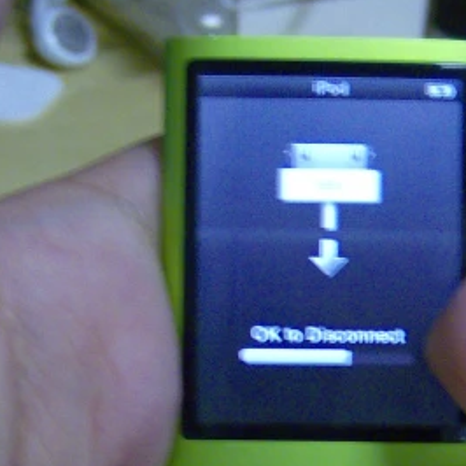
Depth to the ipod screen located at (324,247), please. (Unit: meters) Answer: 0.226
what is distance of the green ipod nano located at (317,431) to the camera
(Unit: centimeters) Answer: 22.4
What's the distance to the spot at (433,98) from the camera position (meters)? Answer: 0.227
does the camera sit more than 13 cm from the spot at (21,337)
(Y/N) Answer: Y
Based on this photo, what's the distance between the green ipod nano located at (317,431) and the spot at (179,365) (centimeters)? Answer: 1.8
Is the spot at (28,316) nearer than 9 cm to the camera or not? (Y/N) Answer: N
